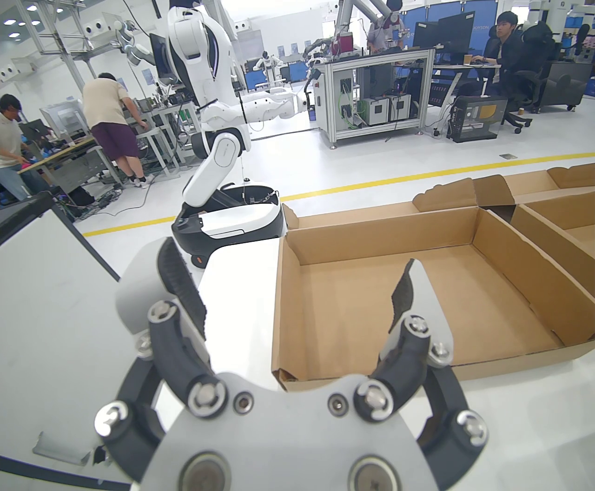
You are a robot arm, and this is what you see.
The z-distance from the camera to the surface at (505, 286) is 0.9 feet.
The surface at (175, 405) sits 0.8 feet from the camera.
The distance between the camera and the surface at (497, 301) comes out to 0.9 feet.
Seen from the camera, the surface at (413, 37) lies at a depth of 8.9 feet.
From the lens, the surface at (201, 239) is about 4.3 feet away.
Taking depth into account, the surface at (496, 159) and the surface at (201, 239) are 9.0 feet apart.
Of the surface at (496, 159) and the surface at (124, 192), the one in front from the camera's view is the surface at (496, 159).
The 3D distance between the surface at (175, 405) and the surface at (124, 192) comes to 12.1 feet.
